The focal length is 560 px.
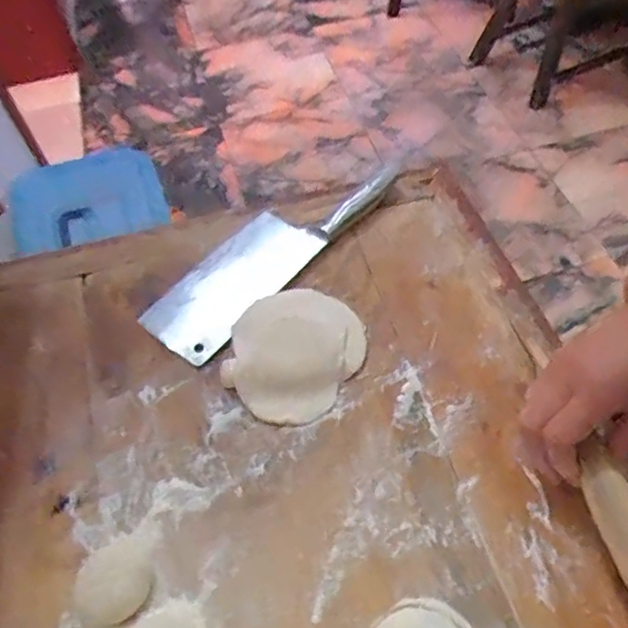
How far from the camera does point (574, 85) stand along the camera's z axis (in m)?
1.569

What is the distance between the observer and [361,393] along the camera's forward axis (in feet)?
1.572

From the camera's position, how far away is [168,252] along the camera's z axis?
0.579 m

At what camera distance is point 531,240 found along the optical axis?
1.341 metres

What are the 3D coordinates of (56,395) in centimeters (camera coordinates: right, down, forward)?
(-21.9, 6.9, 47.9)

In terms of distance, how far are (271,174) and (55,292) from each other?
1.007 meters

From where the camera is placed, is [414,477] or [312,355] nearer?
[414,477]

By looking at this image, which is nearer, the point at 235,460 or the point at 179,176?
the point at 235,460

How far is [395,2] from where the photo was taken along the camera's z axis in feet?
5.921

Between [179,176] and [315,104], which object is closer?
[179,176]

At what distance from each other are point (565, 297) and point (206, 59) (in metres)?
1.238

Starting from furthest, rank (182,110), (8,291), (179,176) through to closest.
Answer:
(182,110)
(179,176)
(8,291)

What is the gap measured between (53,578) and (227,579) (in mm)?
126

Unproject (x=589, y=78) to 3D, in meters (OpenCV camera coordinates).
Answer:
(0.768, -0.655, 1.566)

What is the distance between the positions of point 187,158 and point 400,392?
47.26 inches

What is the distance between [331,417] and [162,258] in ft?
0.805

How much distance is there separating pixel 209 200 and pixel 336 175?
36.7 cm

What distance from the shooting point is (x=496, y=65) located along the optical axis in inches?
62.91

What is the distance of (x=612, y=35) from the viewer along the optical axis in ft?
5.195

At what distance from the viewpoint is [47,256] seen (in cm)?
58.3

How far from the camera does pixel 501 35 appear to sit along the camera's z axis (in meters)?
1.613

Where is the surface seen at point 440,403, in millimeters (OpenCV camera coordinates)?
(106, 75, 472)

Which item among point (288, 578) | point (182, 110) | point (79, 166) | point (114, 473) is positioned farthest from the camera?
point (182, 110)
